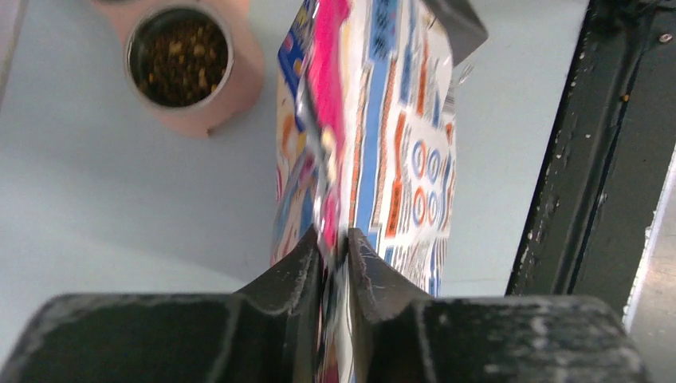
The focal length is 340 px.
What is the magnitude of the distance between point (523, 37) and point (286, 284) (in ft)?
1.427

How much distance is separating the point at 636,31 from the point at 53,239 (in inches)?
30.01

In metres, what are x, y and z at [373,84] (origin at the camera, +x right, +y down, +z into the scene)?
(0.016, -0.052, 0.164)

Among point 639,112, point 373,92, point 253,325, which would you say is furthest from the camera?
point 639,112

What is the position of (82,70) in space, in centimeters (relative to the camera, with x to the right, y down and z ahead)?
(-34.9, -16.4, 45.8)

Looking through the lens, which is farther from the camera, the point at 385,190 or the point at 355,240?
the point at 385,190

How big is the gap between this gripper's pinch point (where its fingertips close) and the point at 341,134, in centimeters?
4.3

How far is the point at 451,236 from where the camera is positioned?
1.316ft

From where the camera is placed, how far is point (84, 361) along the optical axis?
31 mm

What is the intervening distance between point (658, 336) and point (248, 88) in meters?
0.537

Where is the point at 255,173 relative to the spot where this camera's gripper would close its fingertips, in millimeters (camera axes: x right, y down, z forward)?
(-104, -41, 279)

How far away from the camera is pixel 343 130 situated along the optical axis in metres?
0.137

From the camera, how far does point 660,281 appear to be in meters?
0.372

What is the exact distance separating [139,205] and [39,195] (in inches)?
5.91

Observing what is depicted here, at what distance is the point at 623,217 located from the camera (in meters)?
0.376

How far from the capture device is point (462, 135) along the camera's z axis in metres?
0.401

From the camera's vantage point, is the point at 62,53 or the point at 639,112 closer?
the point at 639,112

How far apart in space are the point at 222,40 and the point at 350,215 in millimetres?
344

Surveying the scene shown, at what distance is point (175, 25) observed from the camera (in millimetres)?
405

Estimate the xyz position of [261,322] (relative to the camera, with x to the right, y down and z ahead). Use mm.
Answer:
(-10, 16, 43)

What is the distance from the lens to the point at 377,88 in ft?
0.551

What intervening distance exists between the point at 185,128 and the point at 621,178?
0.507 meters

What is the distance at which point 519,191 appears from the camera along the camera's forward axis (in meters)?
0.393

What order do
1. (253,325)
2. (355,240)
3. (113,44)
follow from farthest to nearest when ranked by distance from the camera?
(113,44), (355,240), (253,325)

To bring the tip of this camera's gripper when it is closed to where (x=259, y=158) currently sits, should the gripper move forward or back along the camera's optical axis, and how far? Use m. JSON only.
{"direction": "forward", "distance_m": 0.278}

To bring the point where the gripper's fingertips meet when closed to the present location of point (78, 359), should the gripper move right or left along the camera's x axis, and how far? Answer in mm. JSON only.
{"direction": "left", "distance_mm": 21}

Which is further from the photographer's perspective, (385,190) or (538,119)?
(538,119)
